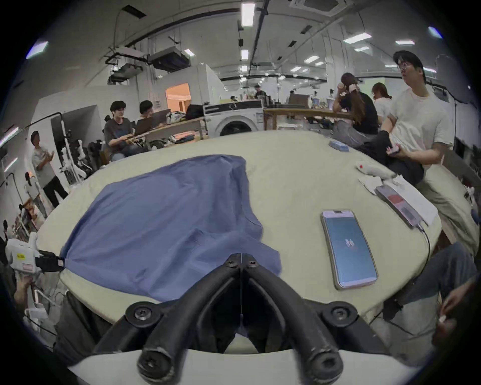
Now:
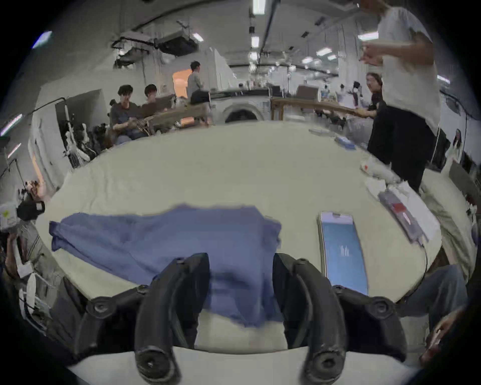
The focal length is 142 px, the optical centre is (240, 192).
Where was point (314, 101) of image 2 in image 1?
[305, 108]
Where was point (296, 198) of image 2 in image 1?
[298, 200]
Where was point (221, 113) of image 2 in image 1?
[215, 126]
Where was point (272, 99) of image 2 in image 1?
[265, 109]
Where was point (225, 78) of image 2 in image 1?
[216, 91]
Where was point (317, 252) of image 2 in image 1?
[323, 245]
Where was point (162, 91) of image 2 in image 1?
[156, 106]
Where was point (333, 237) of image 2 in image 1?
[337, 231]
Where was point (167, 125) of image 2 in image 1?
[163, 140]
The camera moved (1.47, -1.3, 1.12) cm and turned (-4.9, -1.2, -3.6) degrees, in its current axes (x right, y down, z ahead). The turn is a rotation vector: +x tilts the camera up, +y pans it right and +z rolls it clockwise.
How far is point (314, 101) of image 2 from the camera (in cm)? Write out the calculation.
Match in image 1: (305, 108)
Lens distortion: too large to triangulate
Depth by eye: about 110.2 cm
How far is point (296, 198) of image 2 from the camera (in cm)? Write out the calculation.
Match in image 1: (298, 200)
Lens distortion: small
Corrected for the turn = (298, 200) rotated by (4.9, 1.2, 3.6) degrees = (301, 192)
Shift in y = 192 - 198 = -6 px, too small to triangulate
Depth by eye: about 27.6 cm
